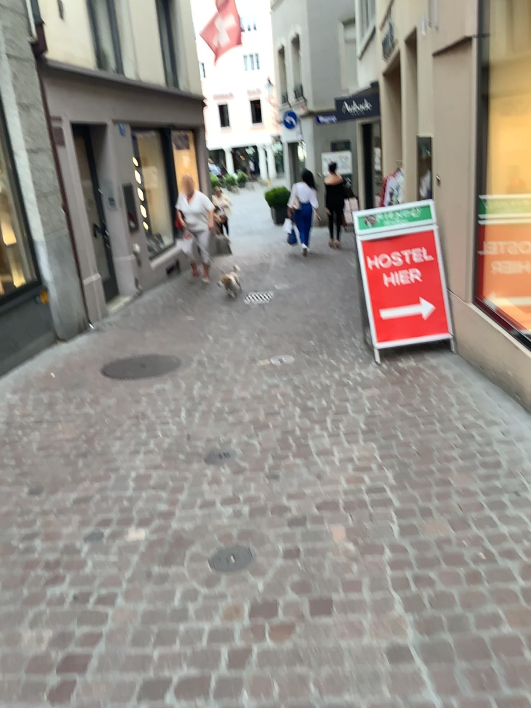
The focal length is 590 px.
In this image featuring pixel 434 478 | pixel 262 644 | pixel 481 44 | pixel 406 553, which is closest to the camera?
pixel 262 644

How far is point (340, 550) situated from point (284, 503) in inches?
17.6

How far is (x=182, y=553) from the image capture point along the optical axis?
2.49 meters

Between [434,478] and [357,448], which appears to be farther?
[357,448]

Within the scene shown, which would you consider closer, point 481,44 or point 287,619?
point 287,619

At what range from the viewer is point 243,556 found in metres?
2.43

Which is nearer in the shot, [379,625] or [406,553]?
[379,625]

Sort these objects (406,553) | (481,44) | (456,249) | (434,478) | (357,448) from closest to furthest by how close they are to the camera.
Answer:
1. (406,553)
2. (434,478)
3. (357,448)
4. (481,44)
5. (456,249)

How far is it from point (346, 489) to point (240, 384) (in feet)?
5.81

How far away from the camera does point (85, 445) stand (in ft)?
11.9

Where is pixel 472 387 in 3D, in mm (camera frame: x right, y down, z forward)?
(1346, 264, 3818)

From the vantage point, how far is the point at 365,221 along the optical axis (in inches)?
187

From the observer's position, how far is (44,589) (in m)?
2.34

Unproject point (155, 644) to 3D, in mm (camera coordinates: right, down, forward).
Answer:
(-370, 1009, 2002)

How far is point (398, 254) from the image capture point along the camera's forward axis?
15.4ft

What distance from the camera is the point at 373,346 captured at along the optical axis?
15.5 feet

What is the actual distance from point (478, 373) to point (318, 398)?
1128 millimetres

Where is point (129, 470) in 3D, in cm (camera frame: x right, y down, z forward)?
(-74, 68, 326)

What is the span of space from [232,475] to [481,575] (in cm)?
135

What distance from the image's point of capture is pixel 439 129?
13.8 feet

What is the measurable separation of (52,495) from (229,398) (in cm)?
146

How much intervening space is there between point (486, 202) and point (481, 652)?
3.62m

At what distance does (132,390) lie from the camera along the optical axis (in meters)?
4.55
